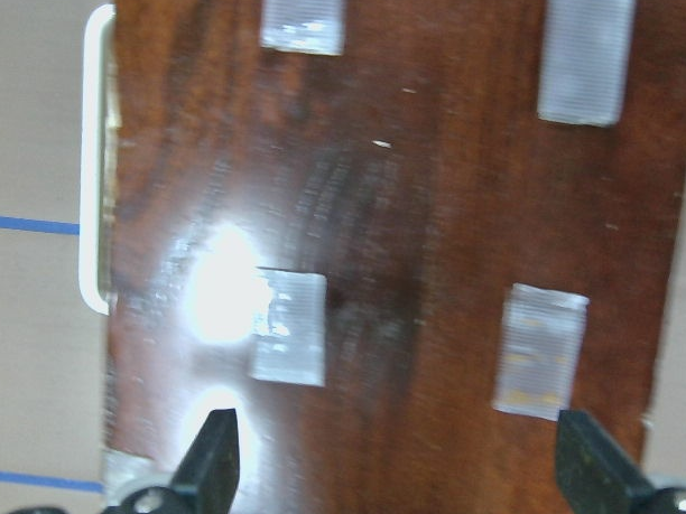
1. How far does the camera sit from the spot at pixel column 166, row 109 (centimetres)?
22.4 centimetres
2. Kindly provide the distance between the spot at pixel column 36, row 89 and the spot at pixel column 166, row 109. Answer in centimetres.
28.5 centimetres
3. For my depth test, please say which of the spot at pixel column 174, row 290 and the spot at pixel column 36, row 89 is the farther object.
the spot at pixel column 36, row 89
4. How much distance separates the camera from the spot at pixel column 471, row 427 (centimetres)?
24.5 centimetres
